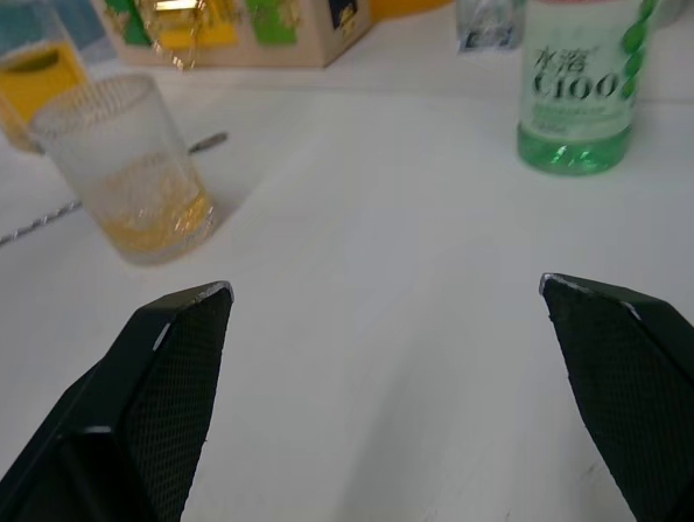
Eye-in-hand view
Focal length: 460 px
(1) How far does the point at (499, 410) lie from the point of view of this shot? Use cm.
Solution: 17
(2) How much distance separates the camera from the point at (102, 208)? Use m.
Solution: 0.25
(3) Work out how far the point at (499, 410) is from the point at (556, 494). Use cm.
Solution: 3
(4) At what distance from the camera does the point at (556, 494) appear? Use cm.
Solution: 15
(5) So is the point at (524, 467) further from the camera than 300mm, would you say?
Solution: no
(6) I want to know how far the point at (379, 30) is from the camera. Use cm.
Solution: 50
